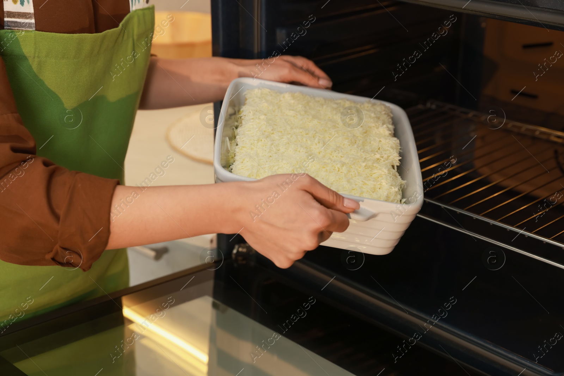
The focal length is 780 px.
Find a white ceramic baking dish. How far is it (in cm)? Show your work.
Position in the image: (371, 213)
Edge pixels: (224, 101), (411, 218)
Size in the image = √((411 − 224)² + (218 − 101)²) = 221 px
Actual size ≈ 25.3 cm
Distance = focal length × actual size ÷ size in the image = 780 × 25.3 ÷ 221 = 89.3 cm
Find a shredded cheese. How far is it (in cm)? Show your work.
Position in the image: (318, 142)
Edge pixels: (235, 122), (397, 163)
Size in the image = √((397 − 235)² + (163 − 122)²) = 167 px
Actual size ≈ 21.1 cm
Distance = focal length × actual size ÷ size in the image = 780 × 21.1 ÷ 167 = 98.6 cm
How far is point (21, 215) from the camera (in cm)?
81.3
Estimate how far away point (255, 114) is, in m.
1.017
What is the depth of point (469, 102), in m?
1.376
